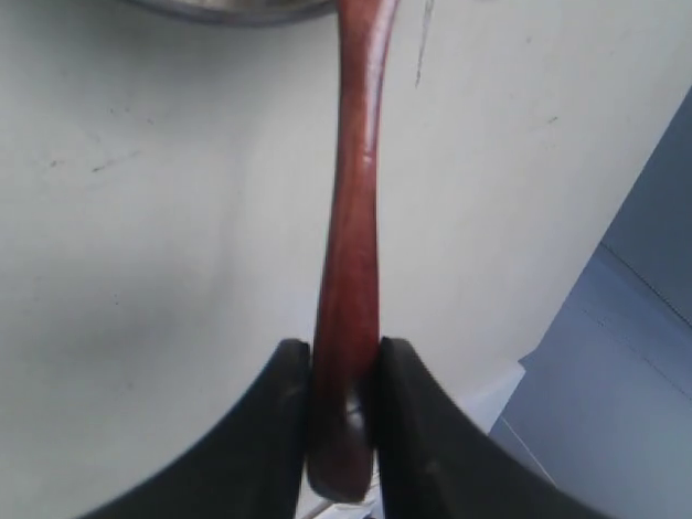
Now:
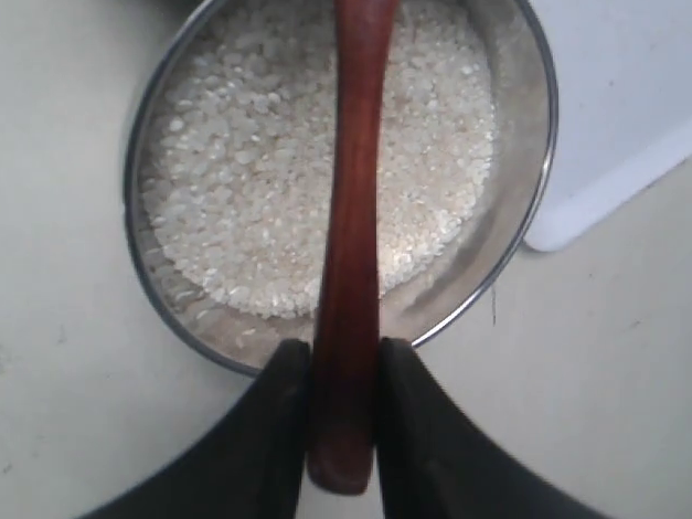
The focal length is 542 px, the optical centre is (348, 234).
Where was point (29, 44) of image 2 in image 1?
out of view
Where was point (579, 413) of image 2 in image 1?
[477, 214]
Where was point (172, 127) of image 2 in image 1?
out of view
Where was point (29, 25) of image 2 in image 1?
out of view
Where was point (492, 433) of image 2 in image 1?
[390, 225]
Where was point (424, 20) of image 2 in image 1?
out of view
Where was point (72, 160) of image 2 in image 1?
out of view
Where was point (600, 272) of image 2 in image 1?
[541, 39]
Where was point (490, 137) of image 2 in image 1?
out of view
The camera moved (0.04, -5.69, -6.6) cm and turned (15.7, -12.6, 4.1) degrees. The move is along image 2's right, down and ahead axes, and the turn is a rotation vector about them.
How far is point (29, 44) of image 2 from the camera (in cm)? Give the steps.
Same point in image 1: out of view, so can't triangulate
Estimated depth ≈ 16.4 cm
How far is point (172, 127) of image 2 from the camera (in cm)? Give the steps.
Same point in image 1: out of view, so can't triangulate
Estimated depth ≈ 14.3 cm
